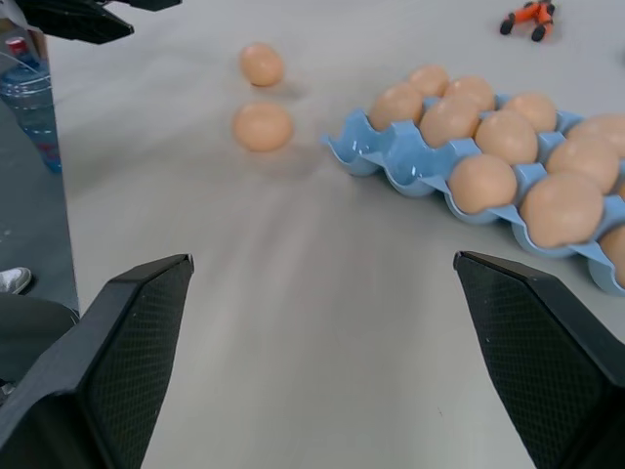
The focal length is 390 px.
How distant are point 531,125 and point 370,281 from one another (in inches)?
6.74

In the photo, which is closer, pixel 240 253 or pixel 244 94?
pixel 240 253

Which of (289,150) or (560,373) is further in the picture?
(289,150)

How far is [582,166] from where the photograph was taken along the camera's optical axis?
241 mm

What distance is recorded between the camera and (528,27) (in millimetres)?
494

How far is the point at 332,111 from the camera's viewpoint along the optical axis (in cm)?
37.4

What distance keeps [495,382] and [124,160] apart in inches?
13.18

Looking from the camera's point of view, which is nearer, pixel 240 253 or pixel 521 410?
pixel 521 410

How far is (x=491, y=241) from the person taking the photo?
25.9 centimetres

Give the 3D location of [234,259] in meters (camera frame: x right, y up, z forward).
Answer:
(-0.048, -0.018, 0.257)

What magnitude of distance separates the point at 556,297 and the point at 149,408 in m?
0.079

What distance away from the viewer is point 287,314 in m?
0.227

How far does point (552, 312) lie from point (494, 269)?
20 mm

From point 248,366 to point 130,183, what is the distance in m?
0.192

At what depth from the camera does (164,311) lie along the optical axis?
83 mm

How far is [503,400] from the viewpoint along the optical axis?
3.16 inches

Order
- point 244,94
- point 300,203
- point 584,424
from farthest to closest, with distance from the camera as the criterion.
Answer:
point 244,94 → point 300,203 → point 584,424

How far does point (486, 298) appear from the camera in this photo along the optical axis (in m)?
0.089

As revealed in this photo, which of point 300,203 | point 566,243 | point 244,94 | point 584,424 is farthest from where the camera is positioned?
point 244,94

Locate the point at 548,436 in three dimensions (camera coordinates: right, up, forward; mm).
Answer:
(42, -35, 66)

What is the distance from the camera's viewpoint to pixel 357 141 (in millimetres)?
311

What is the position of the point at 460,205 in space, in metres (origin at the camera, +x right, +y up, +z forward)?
(0.098, 0.017, 0.246)

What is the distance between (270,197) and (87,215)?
140mm
